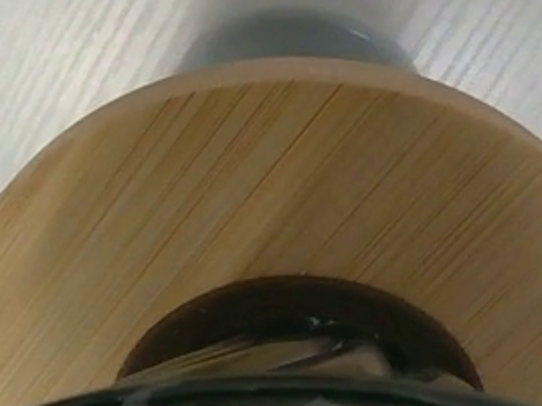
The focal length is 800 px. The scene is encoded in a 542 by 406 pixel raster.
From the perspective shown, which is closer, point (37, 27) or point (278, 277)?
point (278, 277)

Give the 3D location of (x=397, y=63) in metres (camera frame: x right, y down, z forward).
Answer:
(0.040, -0.043, 0.246)

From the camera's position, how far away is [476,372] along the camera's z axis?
0.12 meters

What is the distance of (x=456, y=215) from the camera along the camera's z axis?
109 mm

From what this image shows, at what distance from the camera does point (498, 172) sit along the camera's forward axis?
4.19 inches

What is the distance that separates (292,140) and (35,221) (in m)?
0.04

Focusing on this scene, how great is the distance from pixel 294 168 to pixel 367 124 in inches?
0.45

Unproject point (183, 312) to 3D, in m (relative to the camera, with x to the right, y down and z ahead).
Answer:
(-0.013, 0.016, 0.117)

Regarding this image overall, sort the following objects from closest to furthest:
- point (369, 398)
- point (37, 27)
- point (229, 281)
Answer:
1. point (369, 398)
2. point (229, 281)
3. point (37, 27)

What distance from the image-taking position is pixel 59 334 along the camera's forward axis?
0.394 ft

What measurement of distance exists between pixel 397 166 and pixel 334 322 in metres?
0.03

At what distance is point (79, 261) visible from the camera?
11.5cm

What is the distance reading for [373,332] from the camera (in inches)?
4.54

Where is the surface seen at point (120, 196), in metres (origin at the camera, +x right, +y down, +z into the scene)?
(-0.021, -0.001, 0.111)

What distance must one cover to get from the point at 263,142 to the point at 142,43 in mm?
149

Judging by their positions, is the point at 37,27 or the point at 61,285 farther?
the point at 37,27

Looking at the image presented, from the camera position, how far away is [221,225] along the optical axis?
112 millimetres

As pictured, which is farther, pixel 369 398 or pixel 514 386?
pixel 514 386

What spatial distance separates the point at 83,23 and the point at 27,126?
3.9 centimetres

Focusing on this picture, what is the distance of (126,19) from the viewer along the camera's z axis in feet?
0.80

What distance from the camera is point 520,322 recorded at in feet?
0.38

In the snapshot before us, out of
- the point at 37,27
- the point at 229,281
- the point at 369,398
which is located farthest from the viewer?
the point at 37,27
